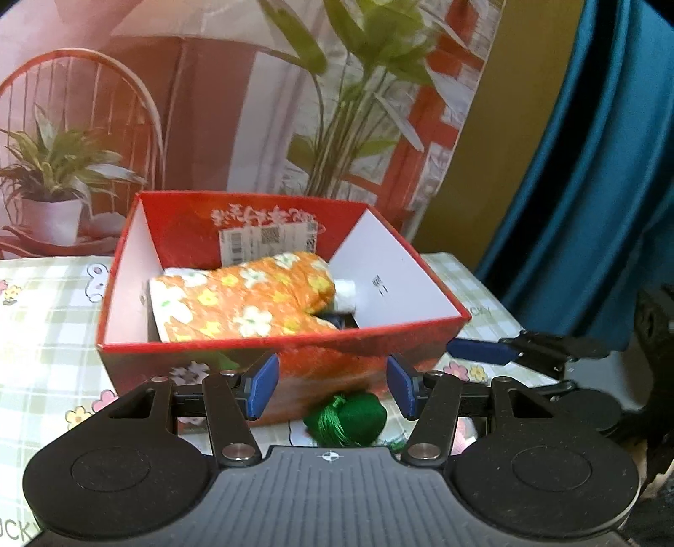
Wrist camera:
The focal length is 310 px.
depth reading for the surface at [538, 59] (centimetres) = 42.2
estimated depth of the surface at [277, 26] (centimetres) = 32.1
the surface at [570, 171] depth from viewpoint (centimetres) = 51.6
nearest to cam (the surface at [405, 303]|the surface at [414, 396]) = surface at [414, 396]
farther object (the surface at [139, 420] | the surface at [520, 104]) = surface at [520, 104]
